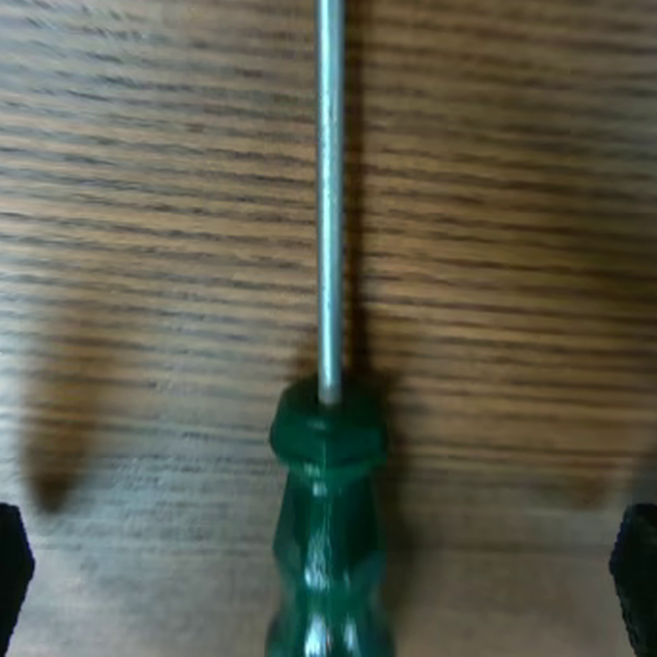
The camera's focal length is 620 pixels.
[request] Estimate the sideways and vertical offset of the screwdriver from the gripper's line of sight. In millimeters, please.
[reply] 1 mm to the right, 25 mm up
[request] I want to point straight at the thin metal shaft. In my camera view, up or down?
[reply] Up
